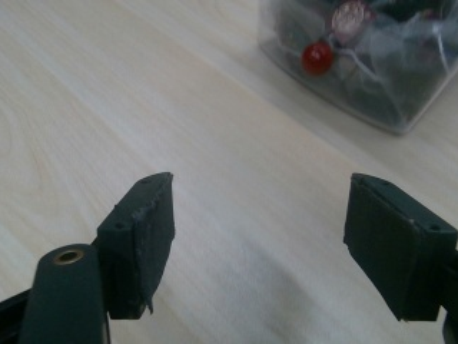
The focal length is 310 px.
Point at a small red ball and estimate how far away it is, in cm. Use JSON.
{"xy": [317, 56], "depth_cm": 16.4}
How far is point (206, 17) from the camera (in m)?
0.239
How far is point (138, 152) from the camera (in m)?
0.160
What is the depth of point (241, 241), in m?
0.139
